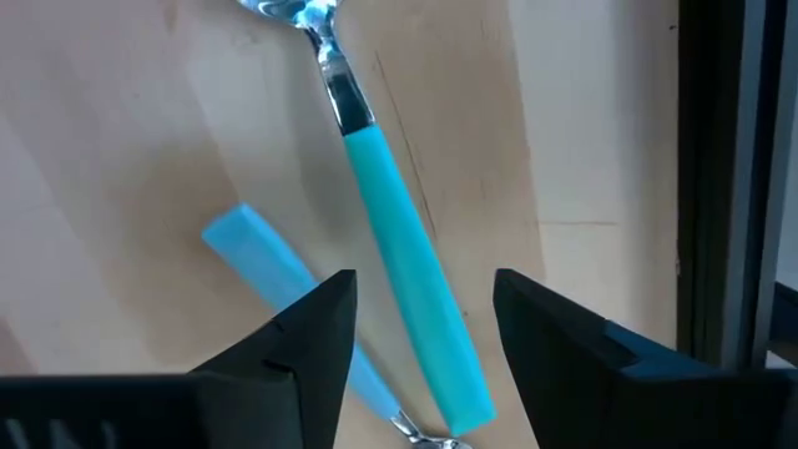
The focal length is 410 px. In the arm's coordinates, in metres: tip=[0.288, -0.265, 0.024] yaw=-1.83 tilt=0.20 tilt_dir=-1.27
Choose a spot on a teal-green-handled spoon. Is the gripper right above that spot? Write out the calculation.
Teal-green-handled spoon: pixel (405, 270)
Where the gripper would land: (422, 268)
Gap right in the picture ≈ -0.005 m
Gap up in the picture ≈ 0.000 m
Picture right, in the arm's axes = (cos(yaw), sin(yaw)) = (cos(-1.83), sin(-1.83)) = (-0.256, -0.967)
Picture up, in the arm's axes = (-sin(yaw), cos(yaw)) = (0.967, -0.256)
Move = gap right × picture right + gap up × picture up = -0.005 × (-0.256, -0.967) + 0.000 × (0.967, -0.256) = (0.001, 0.005) m
Target = tip + move = (0.288, -0.265) + (0.001, 0.005) = (0.289, -0.260) m
Length of the move = √(0.001² + 0.005²) = 0.005 m
Lined up (within 0.02 m)? 0.005 < 0.02, so yes
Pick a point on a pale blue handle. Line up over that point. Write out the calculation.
Pale blue handle: pixel (269, 270)
Where the gripper would land: (422, 268)
Gap right in the picture ≈ -0.047 m
Gap up in the picture ≈ 0.000 m
Picture right, in the arm's axes = (cos(yaw), sin(yaw)) = (cos(-1.83), sin(-1.83)) = (-0.256, -0.967)
Picture up, in the arm's axes = (-sin(yaw), cos(yaw)) = (0.967, -0.256)
Move = gap right × picture right + gap up × picture up = -0.047 × (-0.256, -0.967) + 0.000 × (0.967, -0.256) = (0.012, 0.045) m
Target = tip + move = (0.288, -0.265) + (0.012, 0.045) = (0.300, -0.220) m
Length of the move = √(0.012² + 0.045²) = 0.047 m
Lined up before the move (within 0.02 m)? 0.047 ≥ 0.02, so no
